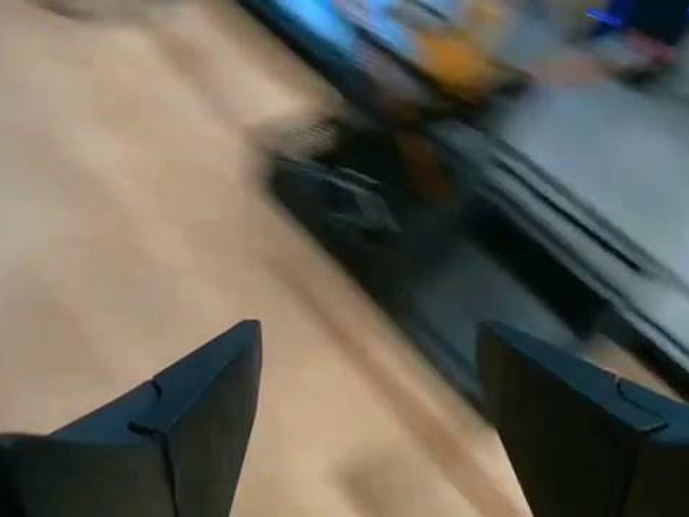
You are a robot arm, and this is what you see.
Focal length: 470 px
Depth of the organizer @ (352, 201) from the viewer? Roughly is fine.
0.30 meters
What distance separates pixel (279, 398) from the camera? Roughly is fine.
0.22 meters
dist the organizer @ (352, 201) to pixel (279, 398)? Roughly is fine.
0.13 meters
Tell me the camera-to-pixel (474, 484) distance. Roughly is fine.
0.21 meters
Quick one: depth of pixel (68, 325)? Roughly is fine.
0.22 meters
